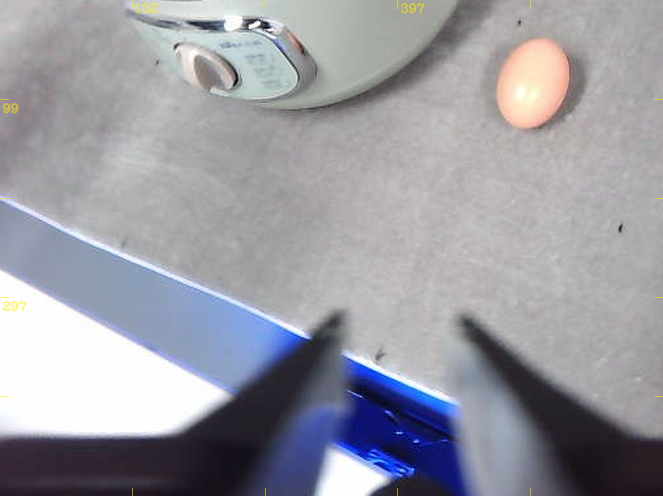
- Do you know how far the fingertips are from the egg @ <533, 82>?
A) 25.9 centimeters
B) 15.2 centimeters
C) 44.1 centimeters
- A
